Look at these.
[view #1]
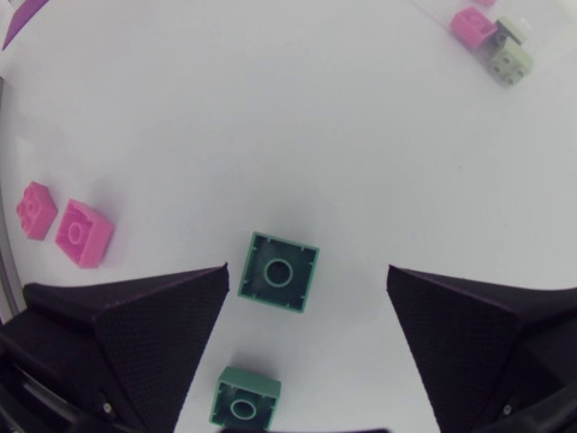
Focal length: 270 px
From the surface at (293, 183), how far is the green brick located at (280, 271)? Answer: 0.051 meters
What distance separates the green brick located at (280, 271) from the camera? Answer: 0.127 meters
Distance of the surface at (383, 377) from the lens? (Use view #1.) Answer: 0.134 meters
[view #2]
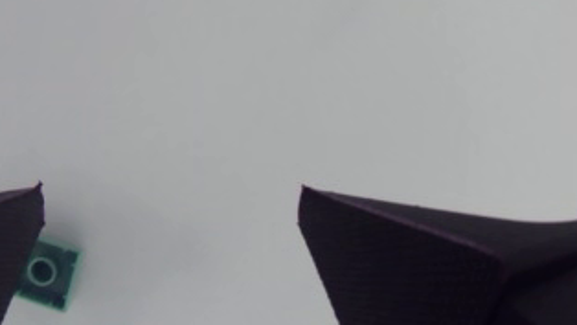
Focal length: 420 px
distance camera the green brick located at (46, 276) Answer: 0.164 meters
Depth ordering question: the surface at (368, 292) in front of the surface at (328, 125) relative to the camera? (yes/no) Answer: yes
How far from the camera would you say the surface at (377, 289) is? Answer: 0.078 meters
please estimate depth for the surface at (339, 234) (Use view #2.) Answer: 0.093 meters
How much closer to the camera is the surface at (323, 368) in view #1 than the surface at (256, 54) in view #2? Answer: 0.101 meters
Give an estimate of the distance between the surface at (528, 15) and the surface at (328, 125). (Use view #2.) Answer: 0.270 meters
